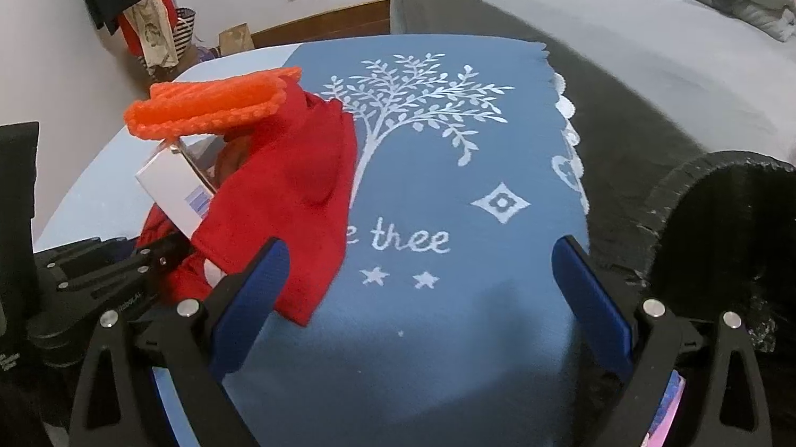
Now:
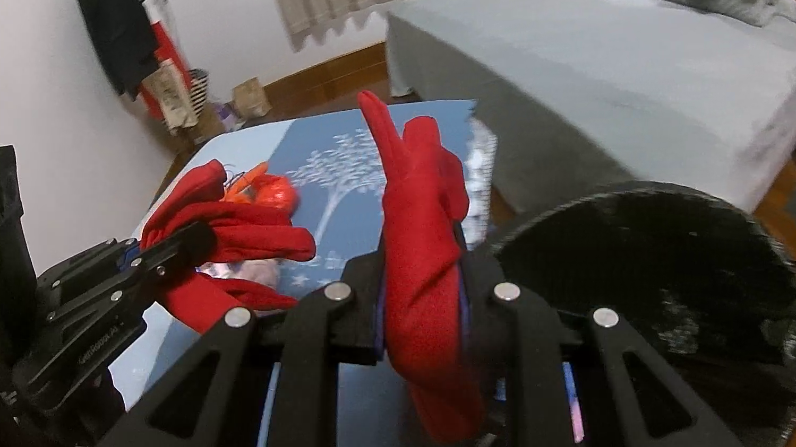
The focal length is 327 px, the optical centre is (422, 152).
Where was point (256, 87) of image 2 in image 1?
[244, 34]
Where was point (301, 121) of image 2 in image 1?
[312, 44]
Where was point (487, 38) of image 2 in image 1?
out of view
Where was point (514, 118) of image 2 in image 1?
hidden
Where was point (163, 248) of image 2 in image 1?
on the gripper
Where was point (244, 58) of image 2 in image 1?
[235, 2]
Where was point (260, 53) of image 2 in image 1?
out of view
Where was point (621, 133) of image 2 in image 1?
[689, 109]
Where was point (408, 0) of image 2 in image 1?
out of view
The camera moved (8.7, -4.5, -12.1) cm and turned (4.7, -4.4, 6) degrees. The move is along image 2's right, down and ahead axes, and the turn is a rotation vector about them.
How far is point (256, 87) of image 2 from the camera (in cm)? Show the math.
In image 1: (244, 34)
Lens distortion: too large to triangulate
Depth ~ 199.7 cm
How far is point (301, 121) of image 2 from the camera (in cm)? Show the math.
In image 1: (312, 44)
Lens distortion: too large to triangulate
Depth ~ 57.4 cm
